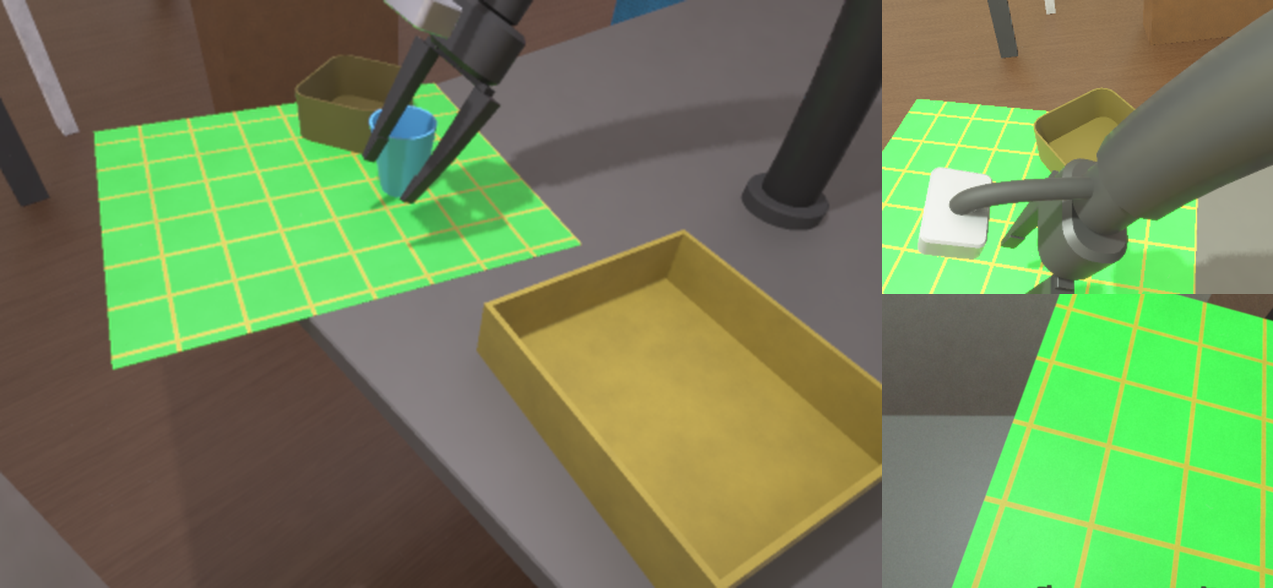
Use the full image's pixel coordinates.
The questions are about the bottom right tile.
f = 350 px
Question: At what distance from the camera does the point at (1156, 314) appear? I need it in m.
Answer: 0.309 m or so.

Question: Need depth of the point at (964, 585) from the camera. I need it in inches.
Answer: Estimated at 8.1 in.

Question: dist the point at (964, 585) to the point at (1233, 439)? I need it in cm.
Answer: It comes to 21.0 cm.

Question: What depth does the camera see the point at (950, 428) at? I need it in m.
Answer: 0.246 m from the camera.

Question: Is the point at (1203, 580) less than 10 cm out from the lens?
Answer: No.

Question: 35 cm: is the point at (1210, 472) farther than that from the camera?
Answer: No.

